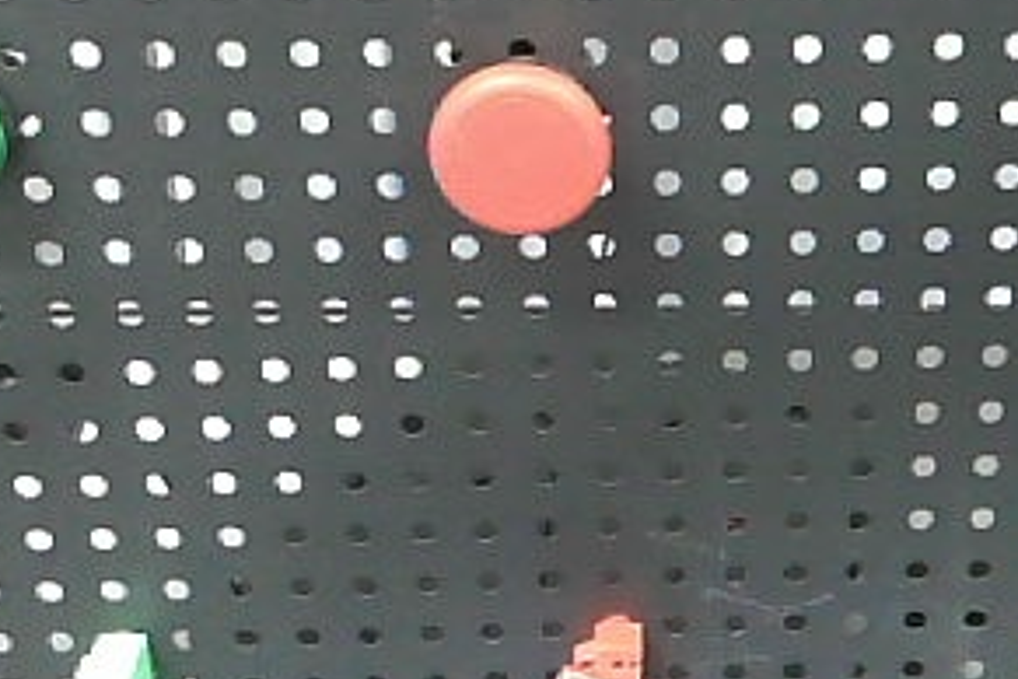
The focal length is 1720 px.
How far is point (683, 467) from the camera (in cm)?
43.0
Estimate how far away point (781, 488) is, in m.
0.434
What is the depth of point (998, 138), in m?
0.392
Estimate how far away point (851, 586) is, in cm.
44.7
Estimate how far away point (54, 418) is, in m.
0.418
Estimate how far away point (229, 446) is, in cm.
42.1
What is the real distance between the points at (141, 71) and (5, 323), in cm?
7.5
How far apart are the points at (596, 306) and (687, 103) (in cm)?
5.5
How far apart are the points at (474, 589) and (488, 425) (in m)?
0.048
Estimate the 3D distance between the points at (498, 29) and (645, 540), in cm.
13.7
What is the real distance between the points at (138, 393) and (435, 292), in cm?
7.8
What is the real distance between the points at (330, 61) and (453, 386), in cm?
8.5
